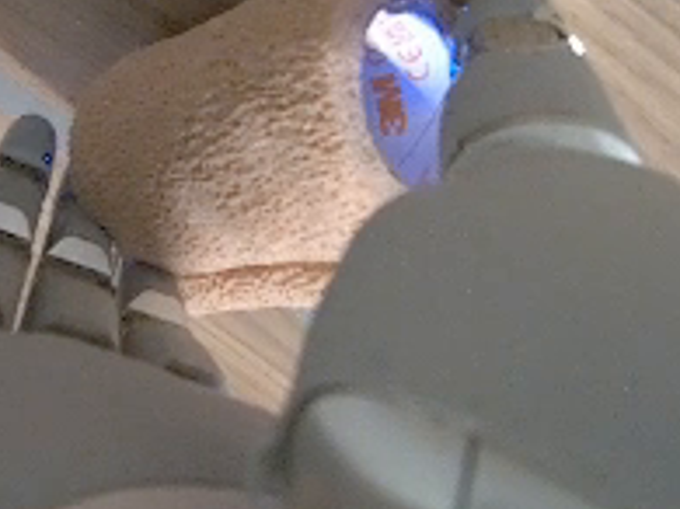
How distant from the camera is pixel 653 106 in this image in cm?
16.2

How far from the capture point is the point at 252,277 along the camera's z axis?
15.0 cm

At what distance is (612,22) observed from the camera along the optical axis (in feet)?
0.490

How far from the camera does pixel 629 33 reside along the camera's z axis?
0.493 ft

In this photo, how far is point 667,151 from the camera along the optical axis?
0.170m

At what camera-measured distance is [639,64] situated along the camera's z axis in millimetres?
155

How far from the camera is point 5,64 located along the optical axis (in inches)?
8.12
